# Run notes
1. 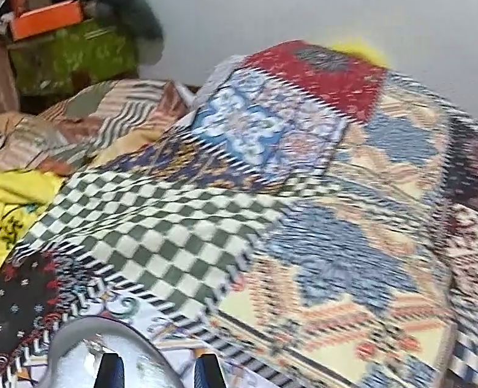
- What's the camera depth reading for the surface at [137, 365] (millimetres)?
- 206 mm
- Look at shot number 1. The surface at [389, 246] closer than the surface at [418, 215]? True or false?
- true
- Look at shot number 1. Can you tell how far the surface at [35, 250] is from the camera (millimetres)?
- 314 mm
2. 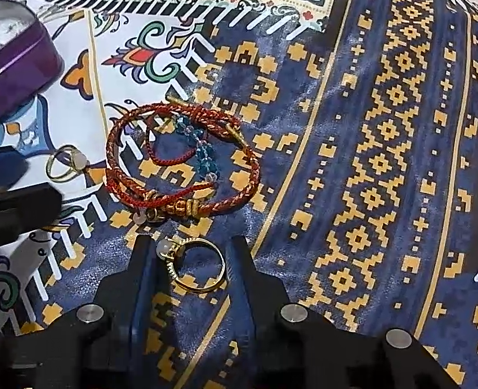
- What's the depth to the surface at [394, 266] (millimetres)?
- 124 mm
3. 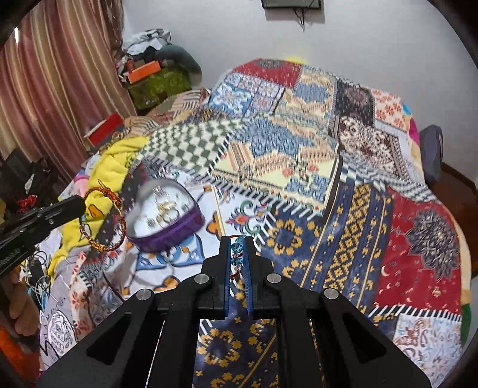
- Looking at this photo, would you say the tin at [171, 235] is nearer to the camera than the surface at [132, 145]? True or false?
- true
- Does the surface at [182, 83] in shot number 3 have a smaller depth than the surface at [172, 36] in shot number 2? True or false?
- false
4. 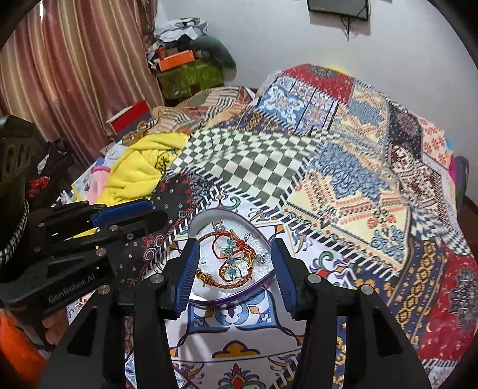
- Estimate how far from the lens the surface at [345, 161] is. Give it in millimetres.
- 229 mm
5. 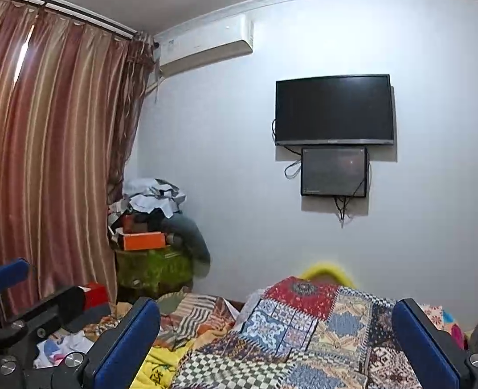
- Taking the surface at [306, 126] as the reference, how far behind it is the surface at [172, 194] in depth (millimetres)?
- 292 mm
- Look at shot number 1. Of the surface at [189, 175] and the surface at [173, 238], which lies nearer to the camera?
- the surface at [173, 238]
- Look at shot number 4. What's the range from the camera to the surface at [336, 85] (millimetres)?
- 460 mm
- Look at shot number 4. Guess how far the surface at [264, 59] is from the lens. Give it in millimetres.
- 1162 mm
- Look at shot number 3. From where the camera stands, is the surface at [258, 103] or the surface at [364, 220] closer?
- the surface at [364, 220]
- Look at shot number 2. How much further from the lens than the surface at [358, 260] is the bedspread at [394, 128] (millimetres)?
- 20 mm
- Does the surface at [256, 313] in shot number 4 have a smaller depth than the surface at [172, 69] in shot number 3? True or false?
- true
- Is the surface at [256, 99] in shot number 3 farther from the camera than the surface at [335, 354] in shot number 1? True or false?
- true
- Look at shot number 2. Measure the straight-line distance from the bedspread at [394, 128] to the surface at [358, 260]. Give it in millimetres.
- 63 mm
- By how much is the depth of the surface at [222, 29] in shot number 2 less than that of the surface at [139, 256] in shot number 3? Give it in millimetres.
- 39 mm
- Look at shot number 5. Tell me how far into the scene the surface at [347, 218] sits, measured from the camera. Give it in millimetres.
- 1548 mm
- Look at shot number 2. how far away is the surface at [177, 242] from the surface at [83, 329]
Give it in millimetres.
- 59 mm
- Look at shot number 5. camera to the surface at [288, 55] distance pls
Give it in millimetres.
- 1734 mm
